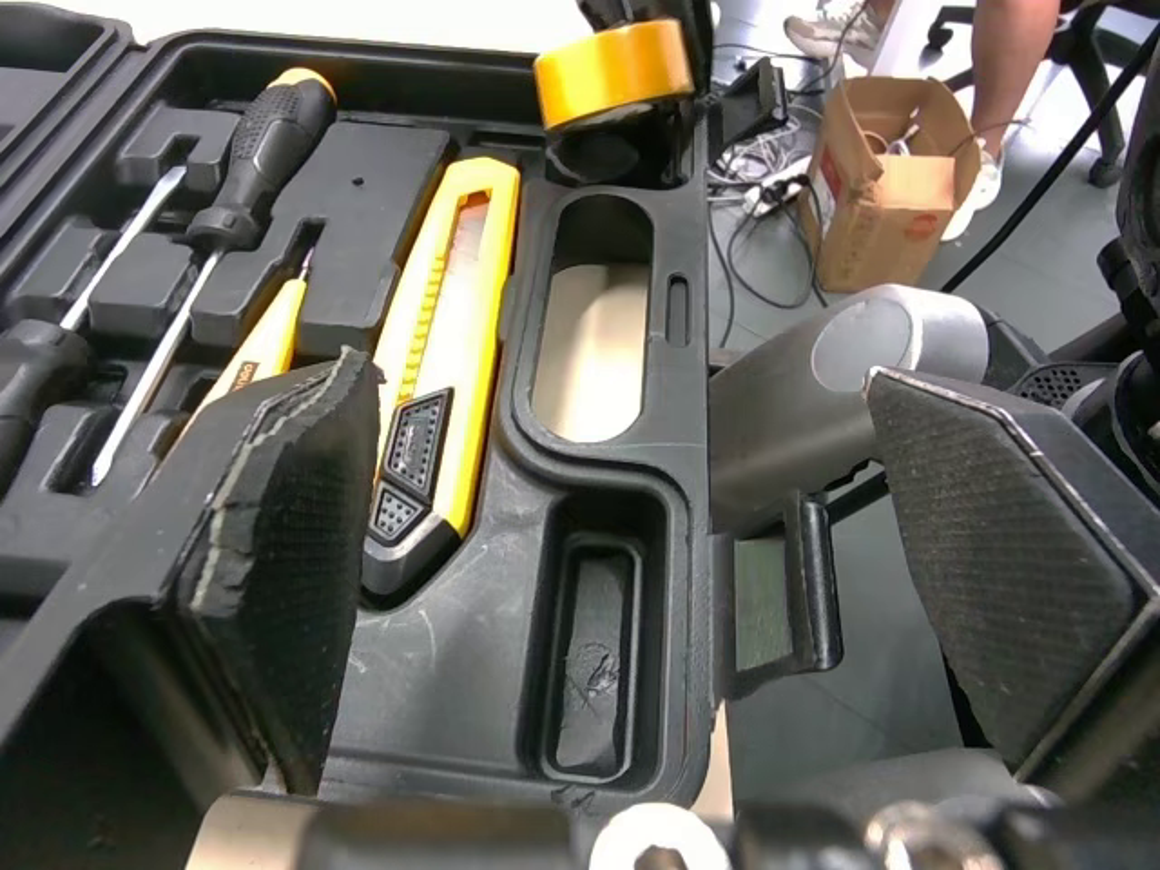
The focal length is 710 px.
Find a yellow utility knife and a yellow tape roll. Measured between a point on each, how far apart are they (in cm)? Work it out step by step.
Yellow utility knife: pixel (437, 348), depth ≈ 18.4 cm
Yellow tape roll: pixel (593, 80), depth ≈ 19.8 cm
Difference in the image plane ≈ 8.7 cm
Depth difference = 19.8 - 18.4 = 1.4 cm
Total distance = sqrt(difference in the image plane^2 + depth difference^2) = sqrt(8.7^2 + 1.4^2) = 8.8 cm
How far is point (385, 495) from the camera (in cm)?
15.7
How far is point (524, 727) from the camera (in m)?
0.133
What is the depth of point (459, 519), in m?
0.156
